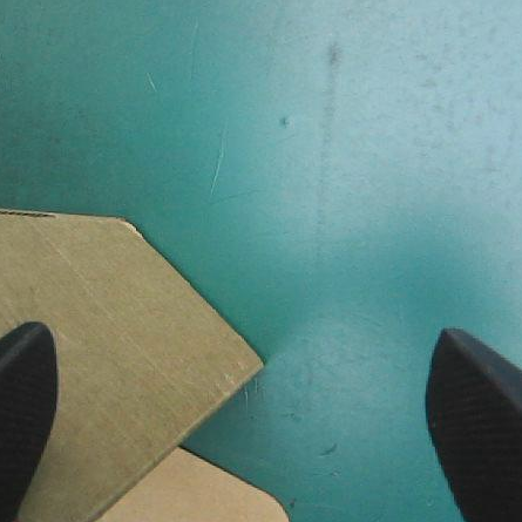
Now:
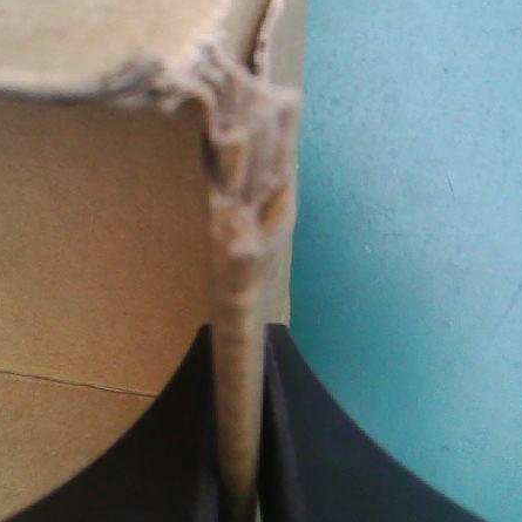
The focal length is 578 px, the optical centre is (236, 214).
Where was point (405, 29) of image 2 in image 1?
out of view
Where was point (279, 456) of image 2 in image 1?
on the gripper
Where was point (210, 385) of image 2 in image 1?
on the gripper
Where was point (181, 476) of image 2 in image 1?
on the gripper
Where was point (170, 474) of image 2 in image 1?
on the gripper
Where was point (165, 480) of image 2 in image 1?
on the gripper
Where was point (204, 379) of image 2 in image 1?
on the gripper
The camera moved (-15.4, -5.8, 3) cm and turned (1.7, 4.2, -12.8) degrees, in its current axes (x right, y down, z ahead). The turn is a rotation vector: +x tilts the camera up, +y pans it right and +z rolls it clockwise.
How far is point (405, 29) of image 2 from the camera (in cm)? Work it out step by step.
In image 1: out of view, so can't triangulate
Estimated depth ≈ 28.1 cm
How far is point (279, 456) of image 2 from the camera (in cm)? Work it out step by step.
In image 1: it moves with the camera, so can't triangulate
Estimated depth ≈ 7.7 cm
